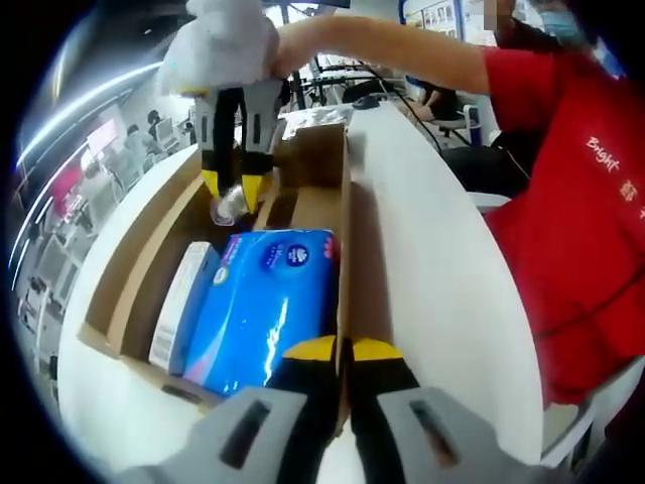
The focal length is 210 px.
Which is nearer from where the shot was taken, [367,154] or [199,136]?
[199,136]

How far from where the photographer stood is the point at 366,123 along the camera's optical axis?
479 millimetres

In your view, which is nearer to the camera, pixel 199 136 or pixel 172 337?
pixel 172 337

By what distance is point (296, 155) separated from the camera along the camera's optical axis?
0.271 m

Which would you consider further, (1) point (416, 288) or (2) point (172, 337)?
(1) point (416, 288)

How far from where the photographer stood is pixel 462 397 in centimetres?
11.6

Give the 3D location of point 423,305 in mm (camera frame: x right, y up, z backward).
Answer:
(80, -53, -177)

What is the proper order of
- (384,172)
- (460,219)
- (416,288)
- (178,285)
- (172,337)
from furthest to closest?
1. (384,172)
2. (460,219)
3. (416,288)
4. (178,285)
5. (172,337)

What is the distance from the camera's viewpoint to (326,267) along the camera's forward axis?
150 mm

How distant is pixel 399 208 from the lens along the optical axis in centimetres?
26.0

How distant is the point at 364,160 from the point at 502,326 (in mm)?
321

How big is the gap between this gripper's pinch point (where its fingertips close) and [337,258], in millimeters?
57

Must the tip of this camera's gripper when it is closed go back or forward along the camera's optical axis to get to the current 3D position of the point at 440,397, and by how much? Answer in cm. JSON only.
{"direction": "back", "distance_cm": 7.4}

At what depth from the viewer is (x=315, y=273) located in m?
0.144

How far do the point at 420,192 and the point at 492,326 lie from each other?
199 mm

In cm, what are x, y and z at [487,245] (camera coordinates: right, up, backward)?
(17.7, 0.1, -20.3)

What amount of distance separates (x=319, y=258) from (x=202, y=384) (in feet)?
0.409

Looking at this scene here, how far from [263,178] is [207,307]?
0.387 feet

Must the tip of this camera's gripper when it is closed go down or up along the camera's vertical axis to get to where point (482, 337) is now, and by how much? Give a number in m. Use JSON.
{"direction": "down", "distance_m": 0.031}

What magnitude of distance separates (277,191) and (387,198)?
159 mm

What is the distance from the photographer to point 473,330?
151 millimetres

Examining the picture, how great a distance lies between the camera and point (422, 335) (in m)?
0.160

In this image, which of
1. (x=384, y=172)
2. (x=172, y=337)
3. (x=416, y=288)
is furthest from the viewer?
(x=384, y=172)

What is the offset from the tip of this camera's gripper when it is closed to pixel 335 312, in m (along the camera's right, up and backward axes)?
(0.002, 0.006, -0.014)

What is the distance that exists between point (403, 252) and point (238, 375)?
0.617ft

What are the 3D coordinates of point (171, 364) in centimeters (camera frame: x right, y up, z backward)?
(-11.8, -8.5, -10.1)

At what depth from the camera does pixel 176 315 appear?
0.124 metres
